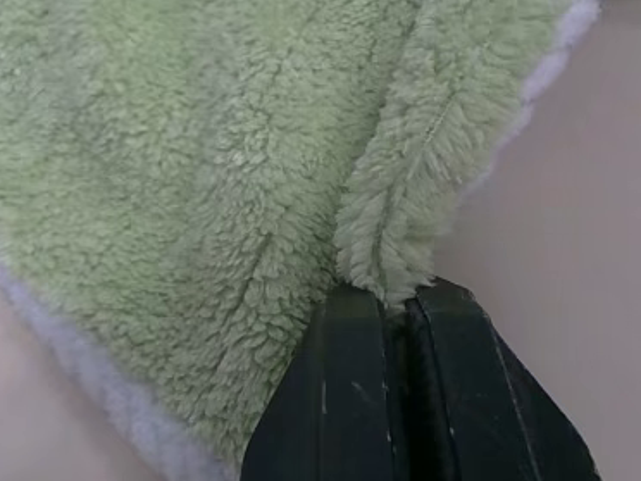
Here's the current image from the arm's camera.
> The spot at pixel (233,12) — depth? Tell me briefly.
It's roughly 4.3 inches from the lens.
> Checking: how far is the spot at pixel (269,242) from my camera right now? Tell me briefly.
Estimated at 3.7 inches.
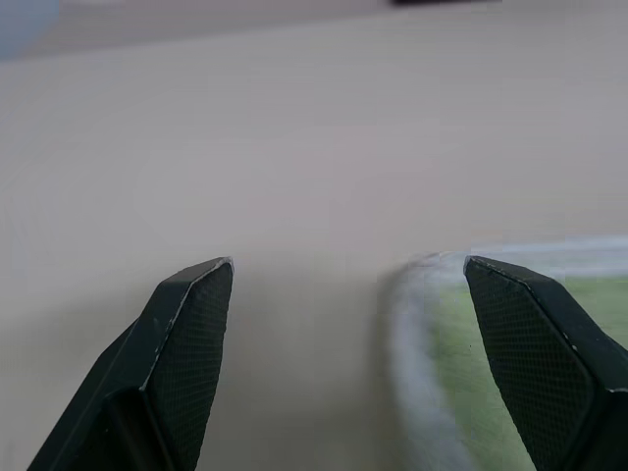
> The spot at pixel (178,341) — depth? Tell me briefly.
It's roughly 2.6 inches from the lens.
> Checking: how far is the spot at pixel (424,373) from my camera right now? Tell me briefly.
Estimated at 4.7 inches.
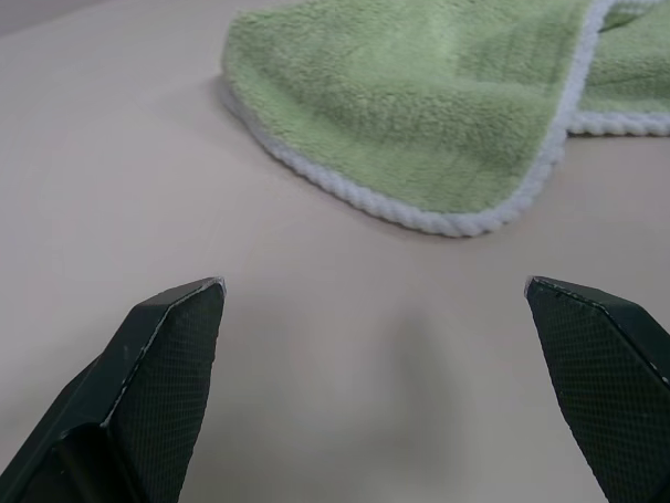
> The spot at pixel (668,348) — depth? Tell me briefly.
It's roughly 2.5 inches from the lens.
> Checking: how far is the spot at pixel (642,82) from my camera right now? Tell me briefly.
Estimated at 8.5 inches.
